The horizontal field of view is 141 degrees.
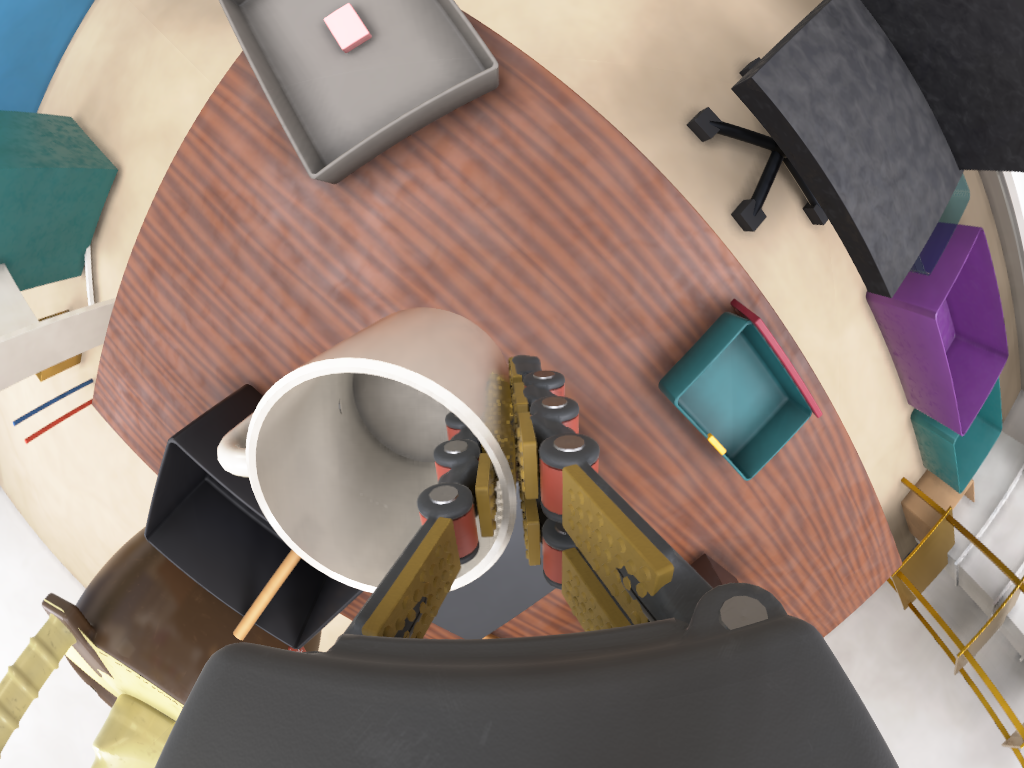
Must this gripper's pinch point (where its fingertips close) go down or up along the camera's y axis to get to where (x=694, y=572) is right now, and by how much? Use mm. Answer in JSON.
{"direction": "down", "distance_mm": 18}

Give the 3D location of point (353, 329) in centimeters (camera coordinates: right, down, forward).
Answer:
(-15.5, -5.3, 38.5)

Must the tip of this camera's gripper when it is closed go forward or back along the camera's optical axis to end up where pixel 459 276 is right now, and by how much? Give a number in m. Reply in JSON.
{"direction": "forward", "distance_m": 0.203}

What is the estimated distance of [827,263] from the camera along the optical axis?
3.579ft

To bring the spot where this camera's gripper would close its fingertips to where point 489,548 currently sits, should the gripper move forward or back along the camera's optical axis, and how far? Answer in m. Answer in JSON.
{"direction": "back", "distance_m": 0.042}

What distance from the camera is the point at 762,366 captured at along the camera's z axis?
40.3 centimetres

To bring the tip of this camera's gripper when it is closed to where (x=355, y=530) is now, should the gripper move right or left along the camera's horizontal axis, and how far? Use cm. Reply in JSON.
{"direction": "left", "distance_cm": 6.1}

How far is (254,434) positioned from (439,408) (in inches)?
4.07

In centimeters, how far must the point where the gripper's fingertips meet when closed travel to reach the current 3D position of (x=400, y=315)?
6.3

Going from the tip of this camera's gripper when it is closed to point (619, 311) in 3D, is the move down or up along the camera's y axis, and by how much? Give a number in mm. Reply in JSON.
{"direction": "up", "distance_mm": 85}

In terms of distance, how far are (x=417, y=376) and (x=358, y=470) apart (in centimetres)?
10.1

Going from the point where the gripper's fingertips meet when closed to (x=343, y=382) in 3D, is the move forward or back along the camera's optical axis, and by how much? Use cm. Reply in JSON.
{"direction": "forward", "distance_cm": 2.0}

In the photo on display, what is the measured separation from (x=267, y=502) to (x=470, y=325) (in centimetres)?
11.2

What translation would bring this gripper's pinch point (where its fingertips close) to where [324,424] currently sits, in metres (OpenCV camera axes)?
(-0.080, 0.003, 0.002)

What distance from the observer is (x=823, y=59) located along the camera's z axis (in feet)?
1.54

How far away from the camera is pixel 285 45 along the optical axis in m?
0.28

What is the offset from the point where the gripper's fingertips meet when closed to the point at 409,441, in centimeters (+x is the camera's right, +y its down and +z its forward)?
(-5.1, 1.5, 4.4)

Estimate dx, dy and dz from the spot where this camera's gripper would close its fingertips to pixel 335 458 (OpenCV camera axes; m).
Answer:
(-0.077, 0.018, 0.005)

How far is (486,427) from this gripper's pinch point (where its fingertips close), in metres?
0.06

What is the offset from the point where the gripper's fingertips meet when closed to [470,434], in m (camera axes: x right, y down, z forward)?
(-0.012, 0.002, -0.028)
